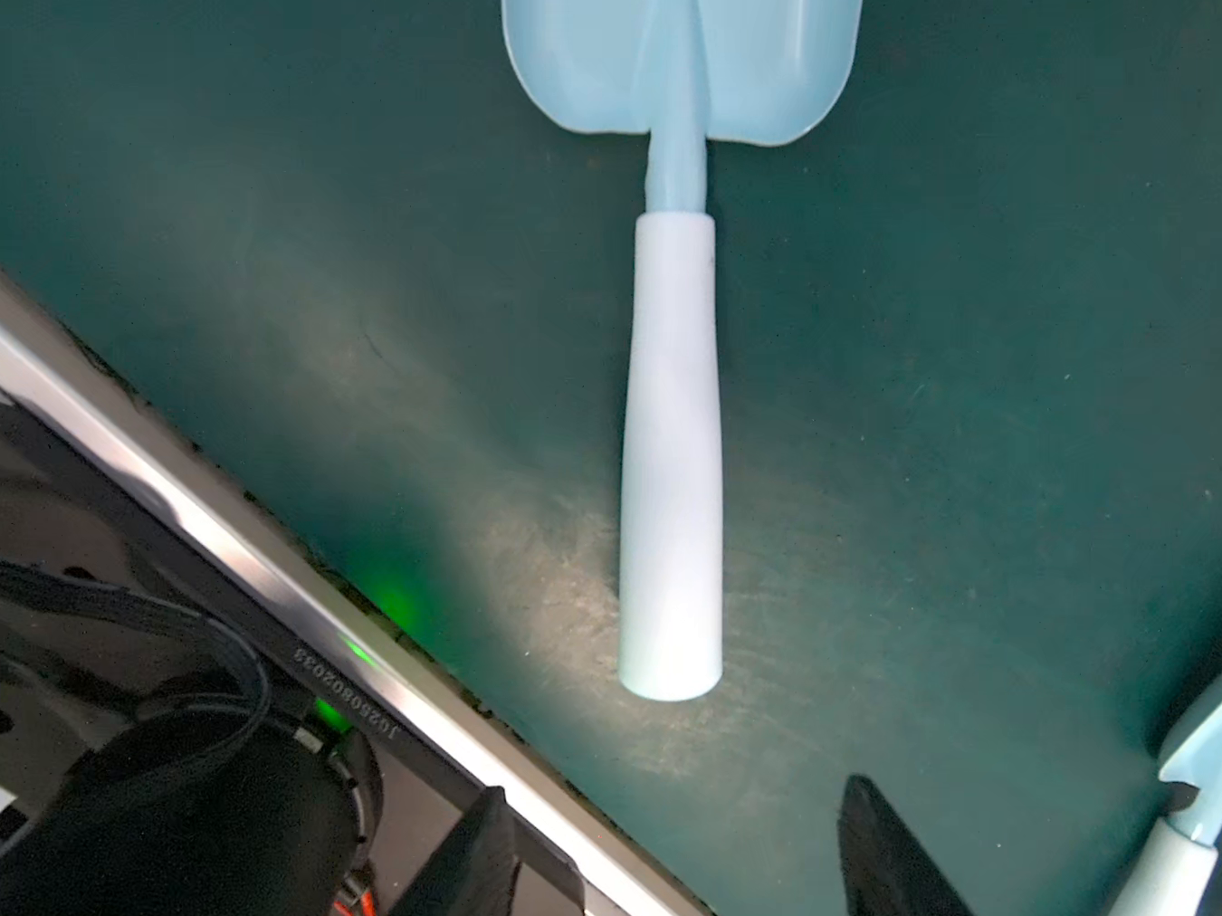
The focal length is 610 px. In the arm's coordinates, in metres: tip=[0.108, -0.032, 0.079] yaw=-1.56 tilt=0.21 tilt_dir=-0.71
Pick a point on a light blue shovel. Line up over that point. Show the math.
Light blue shovel: at (671, 458)
Where the gripper would land: (656, 623)
Offset right in the picture ≈ 0.003 m
Offset up in the picture ≈ 0.032 m
Picture right, in the arm's axes = (cos(yaw), sin(yaw)) = (cos(-1.56), sin(-1.56)) = (0.011, -1.000)
Picture up, in the arm's axes = (-sin(yaw), cos(yaw)) = (1.000, 0.011)
Move = offset right * picture right + offset up * picture up = 0.003 * (0.011, -1.000) + 0.032 * (1.000, 0.011) = (0.032, -0.003) m
Goal = tip + move = (0.108, -0.032) + (0.032, -0.003) = (0.140, -0.035) m
Distance to move = sqrt(0.032^2 + (-0.003)^2) = 0.032 m
Lined up already (within 0.02 m)? 0.032 >= 0.02, so no
